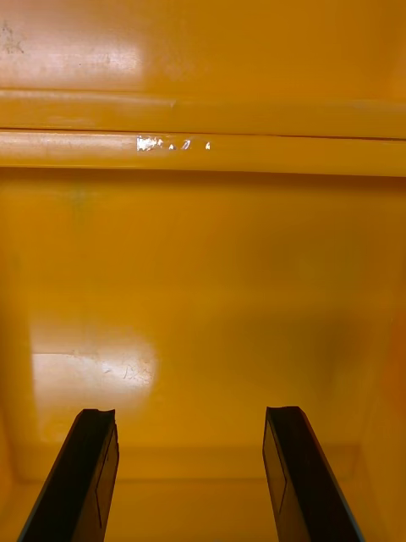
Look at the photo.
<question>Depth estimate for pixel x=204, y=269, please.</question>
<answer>8.9 in</answer>
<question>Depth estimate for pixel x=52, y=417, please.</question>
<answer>10.5 in</answer>
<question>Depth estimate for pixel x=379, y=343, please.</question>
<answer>9.9 in</answer>
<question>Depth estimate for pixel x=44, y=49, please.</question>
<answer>7.2 in</answer>
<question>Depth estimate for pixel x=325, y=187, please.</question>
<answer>8.3 in</answer>
